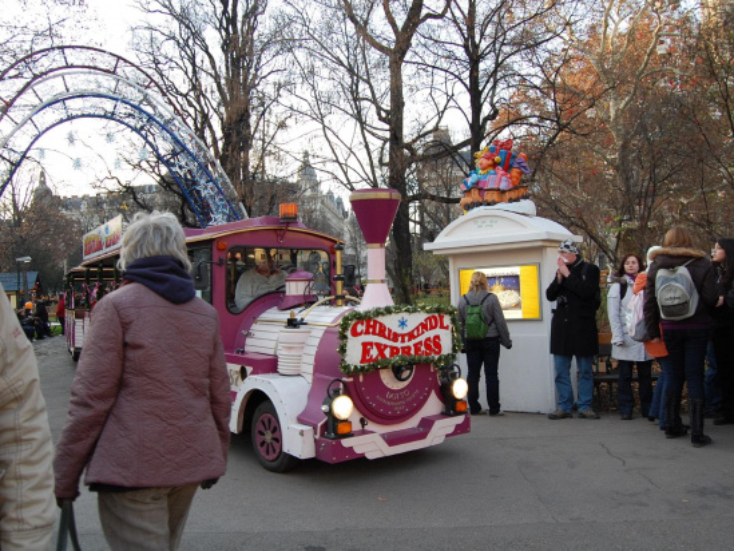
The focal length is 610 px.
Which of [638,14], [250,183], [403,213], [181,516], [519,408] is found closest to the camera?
[181,516]

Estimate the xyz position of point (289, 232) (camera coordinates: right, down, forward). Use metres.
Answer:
(-0.87, -0.49, 6.88)

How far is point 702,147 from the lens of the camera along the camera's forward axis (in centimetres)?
996

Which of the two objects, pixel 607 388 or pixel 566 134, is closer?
pixel 607 388

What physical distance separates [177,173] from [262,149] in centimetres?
260

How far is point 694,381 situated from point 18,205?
35355 millimetres

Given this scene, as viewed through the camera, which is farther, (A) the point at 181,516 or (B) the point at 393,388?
(B) the point at 393,388

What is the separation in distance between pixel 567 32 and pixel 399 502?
16.5 metres

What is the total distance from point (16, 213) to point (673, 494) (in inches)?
1379

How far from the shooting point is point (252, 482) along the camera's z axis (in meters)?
5.31

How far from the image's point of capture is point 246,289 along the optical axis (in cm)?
665

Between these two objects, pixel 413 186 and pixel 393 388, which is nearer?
pixel 393 388

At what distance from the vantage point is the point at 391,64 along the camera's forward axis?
13113 mm

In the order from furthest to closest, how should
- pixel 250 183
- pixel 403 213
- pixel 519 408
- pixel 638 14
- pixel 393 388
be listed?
pixel 638 14 → pixel 250 183 → pixel 403 213 → pixel 519 408 → pixel 393 388

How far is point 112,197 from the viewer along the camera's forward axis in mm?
24617

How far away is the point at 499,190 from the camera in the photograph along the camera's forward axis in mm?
8147

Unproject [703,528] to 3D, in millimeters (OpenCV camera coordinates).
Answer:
(2196, 1651, 3982)

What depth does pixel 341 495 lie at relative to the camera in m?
4.92

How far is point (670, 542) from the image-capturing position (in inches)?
150

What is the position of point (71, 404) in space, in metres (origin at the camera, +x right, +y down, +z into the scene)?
(-1.13, 0.49, 2.36)

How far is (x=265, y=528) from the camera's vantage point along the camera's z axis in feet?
14.0

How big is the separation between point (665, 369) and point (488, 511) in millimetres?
2685

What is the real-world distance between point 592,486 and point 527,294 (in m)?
3.08
